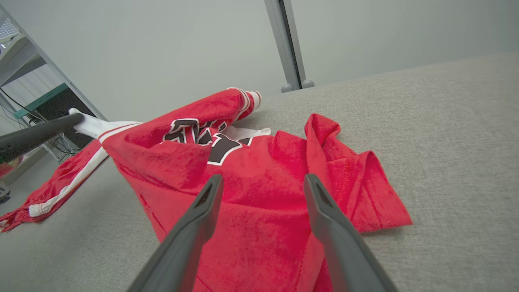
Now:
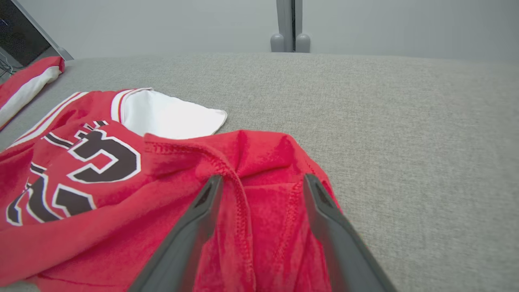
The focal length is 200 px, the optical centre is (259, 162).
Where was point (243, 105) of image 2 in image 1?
[270, 124]
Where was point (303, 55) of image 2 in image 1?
[309, 88]
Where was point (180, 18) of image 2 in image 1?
[208, 88]
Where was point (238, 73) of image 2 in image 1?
[262, 108]
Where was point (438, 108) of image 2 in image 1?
[419, 95]
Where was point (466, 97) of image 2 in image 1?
[442, 83]
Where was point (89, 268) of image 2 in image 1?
hidden
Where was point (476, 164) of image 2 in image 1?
[457, 121]
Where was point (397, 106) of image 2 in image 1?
[386, 101]
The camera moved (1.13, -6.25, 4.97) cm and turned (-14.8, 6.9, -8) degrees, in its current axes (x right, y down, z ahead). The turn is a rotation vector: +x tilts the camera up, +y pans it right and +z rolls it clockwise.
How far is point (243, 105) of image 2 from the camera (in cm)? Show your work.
Same point in image 1: (270, 124)
Lens distortion: small
Corrected for the turn = (270, 124) rotated by (14.8, -6.9, 8) degrees = (255, 67)
Parallax in y = 67 − 105 = -38 px
Pixels from centre = 67 − 162 = -95 px
Depth = (focal length × move down − pixels from centre × move ahead) / parallax = (200 × (-6.25) − (-95) × 4.97) / (-38) = (-1250 − (-472.15)) / (-38) = -777.85 / (-38) = 20.5 cm
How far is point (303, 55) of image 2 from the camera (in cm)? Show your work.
Same point in image 1: (309, 88)
Lens distortion: small
Corrected for the turn = (309, 88) rotated by (14.8, -6.9, 8) degrees = (304, 32)
Parallax in y = 32 − 55 = -23 px
Pixels from centre = 32 − 162 = -130 px
Depth = (focal length × move down − pixels from centre × move ahead) / parallax = (200 × (-6.25) − (-130) × 4.97) / (-23) = (-1250 − (-646.1)) / (-23) = -603.9 / (-23) = 26.3 cm
